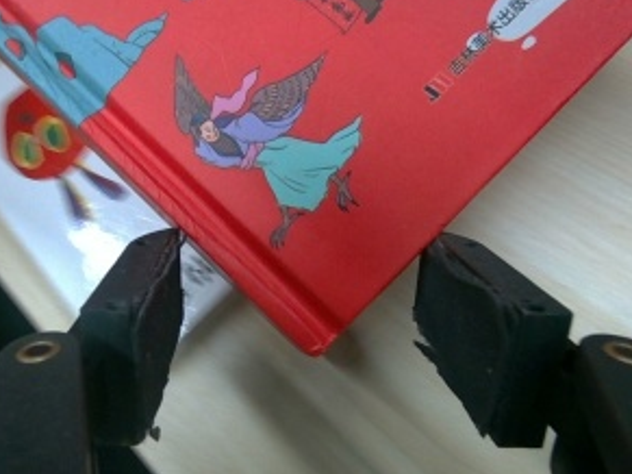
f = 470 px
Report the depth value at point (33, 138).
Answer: Roughly 14.8 cm.
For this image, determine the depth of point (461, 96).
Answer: 9.1 cm.
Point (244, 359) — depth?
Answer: About 12.9 cm from the camera.
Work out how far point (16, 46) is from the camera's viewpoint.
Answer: Roughly 8.9 cm from the viewpoint.
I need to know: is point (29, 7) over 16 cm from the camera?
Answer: No.
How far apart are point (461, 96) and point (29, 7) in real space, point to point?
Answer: Just about 8.9 cm.
